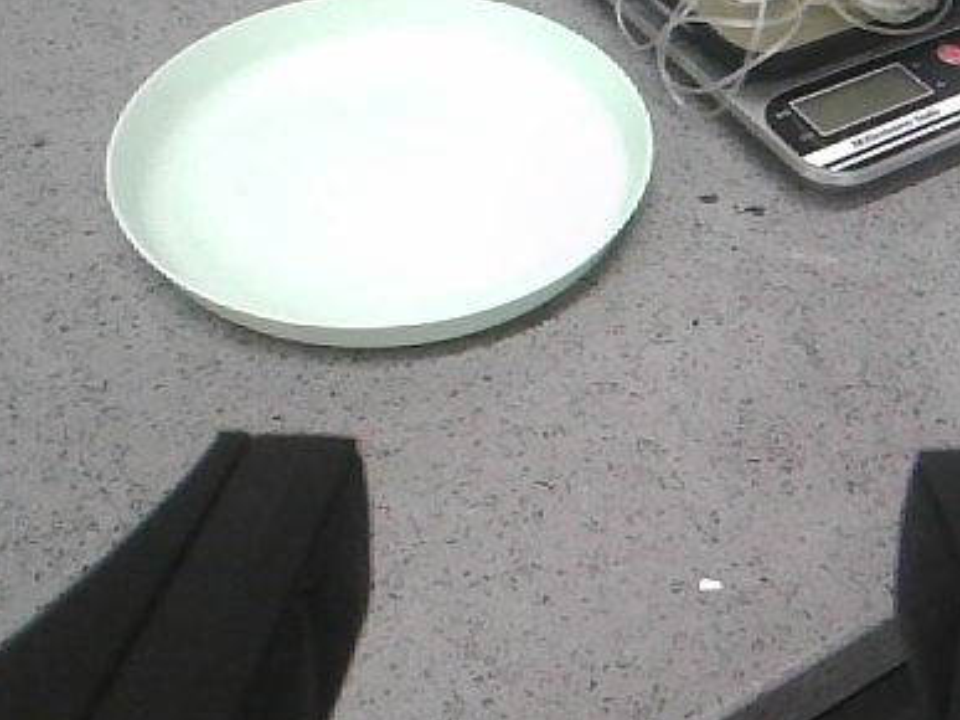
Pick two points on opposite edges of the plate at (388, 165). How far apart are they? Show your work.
Actual size ≈ 17.8 cm
Edges: (107, 168), (648, 168)
Size in the image = 648 - 107 = 541 px
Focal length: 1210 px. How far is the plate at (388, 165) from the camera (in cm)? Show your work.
Distance = focal length · actual size / size in the image = 1210 · 17.8 / 541 = 39.8 cm
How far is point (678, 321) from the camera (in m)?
0.39
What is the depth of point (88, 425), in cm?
35.0
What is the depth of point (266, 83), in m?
0.46
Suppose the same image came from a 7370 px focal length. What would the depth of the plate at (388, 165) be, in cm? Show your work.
Distance = focal length · actual size / size in the image = 7370 · 17.8 / 541 = 242.5 cm
